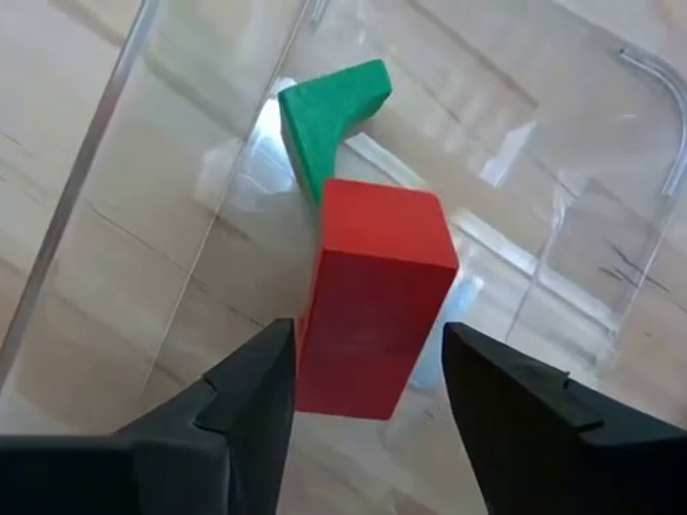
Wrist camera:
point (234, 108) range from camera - 0.15 m.
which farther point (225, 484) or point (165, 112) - Point (165, 112).
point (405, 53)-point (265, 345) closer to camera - Point (265, 345).
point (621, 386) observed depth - 0.17 m.
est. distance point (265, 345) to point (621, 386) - 0.15 m.
